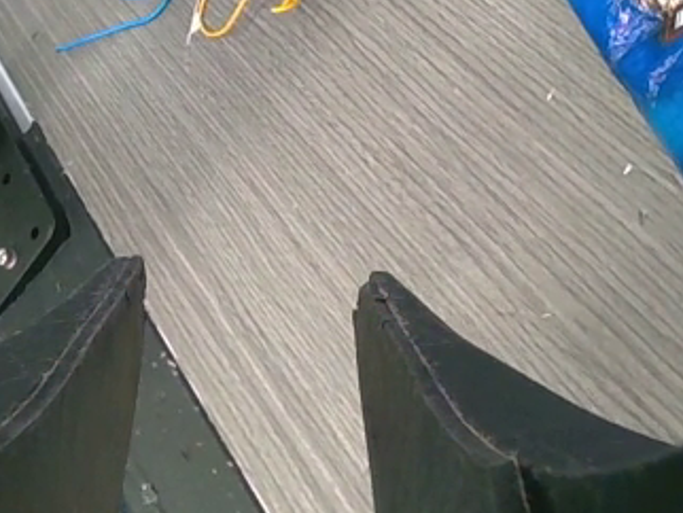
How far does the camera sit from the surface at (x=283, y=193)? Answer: 32.0 cm
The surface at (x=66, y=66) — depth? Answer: 40.3 cm
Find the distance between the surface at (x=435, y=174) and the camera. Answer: 28.6 cm
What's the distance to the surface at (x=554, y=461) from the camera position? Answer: 6.8 cm
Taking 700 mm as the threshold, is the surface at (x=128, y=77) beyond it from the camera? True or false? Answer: false
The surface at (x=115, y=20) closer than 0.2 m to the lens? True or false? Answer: false
